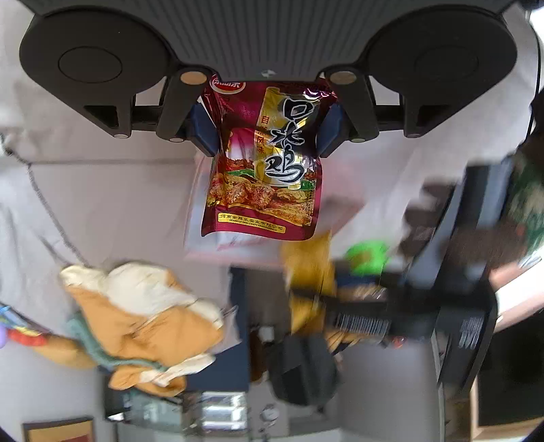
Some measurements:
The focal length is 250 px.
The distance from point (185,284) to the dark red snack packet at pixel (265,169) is 837 mm.
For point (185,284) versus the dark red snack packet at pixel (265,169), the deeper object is point (185,284).
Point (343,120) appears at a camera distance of 87 mm.
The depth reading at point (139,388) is 1080 mm.
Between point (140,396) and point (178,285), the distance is 1282 mm.
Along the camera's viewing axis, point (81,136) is 337 mm out.
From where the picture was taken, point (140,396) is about 1271 mm away.
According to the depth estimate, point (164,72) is 52 mm from the camera.
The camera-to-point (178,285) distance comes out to 824 mm.
